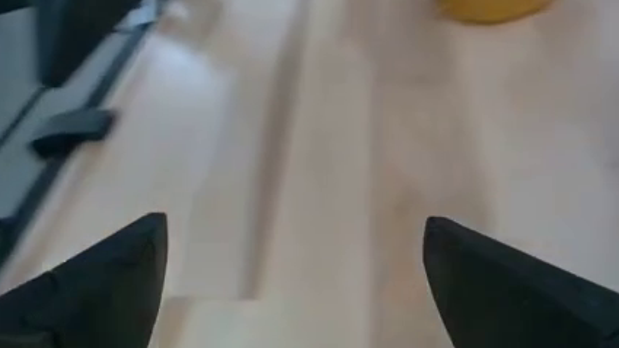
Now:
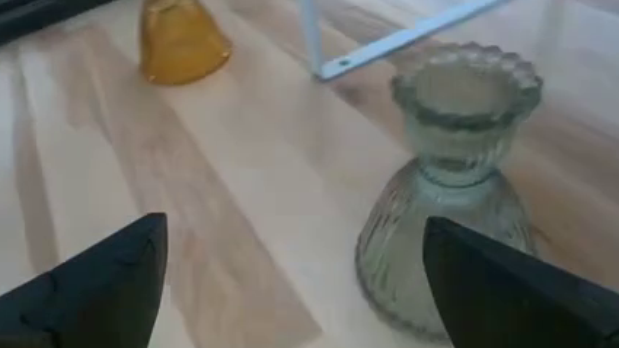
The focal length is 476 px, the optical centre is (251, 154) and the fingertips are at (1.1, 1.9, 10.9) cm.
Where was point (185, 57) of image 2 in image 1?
out of view
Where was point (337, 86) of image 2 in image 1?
out of view
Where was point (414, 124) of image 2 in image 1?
out of view
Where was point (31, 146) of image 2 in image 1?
[297, 50]
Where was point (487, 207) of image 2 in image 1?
out of view
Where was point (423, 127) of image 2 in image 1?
out of view
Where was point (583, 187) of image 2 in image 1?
out of view
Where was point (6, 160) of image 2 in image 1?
[272, 57]
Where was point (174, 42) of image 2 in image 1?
out of view
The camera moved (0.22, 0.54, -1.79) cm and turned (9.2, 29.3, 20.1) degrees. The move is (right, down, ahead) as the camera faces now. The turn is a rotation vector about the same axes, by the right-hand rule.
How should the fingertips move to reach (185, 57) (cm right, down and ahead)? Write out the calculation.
In image 1: out of view, so can't triangulate
Depth by eye ≈ 32.5 cm
Right of the camera = (x - centre x) * depth / focal length = (185 - 251) * 32.5 / 476 = -4.5 cm
Down from the camera = (y - centre y) * depth / focal length = (57 - 154) * 32.5 / 476 = -6.6 cm
From the fingertips = (right, down, depth) - fingertips = (-4.5, -6.6, 32.5) - (1.1, 1.9, 10.9) = (-5.6, -8.5, 21.6) cm
Would closing now pinch that exact spot? no
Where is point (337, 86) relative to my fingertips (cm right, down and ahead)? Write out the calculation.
In image 1: out of view, so can't triangulate
Depth by eye ≈ 29.2 cm
Right of the camera = (x - centre x) * depth / focal length = (337 - 251) * 29.2 / 476 = 5.3 cm
Down from the camera = (y - centre y) * depth / focal length = (86 - 154) * 29.2 / 476 = -4.2 cm
From the fingertips = (right, down, depth) - fingertips = (5.3, -4.2, 29.2) - (1.1, 1.9, 10.9) = (4.2, -6.1, 18.3) cm
Would closing now pinch that exact spot? no
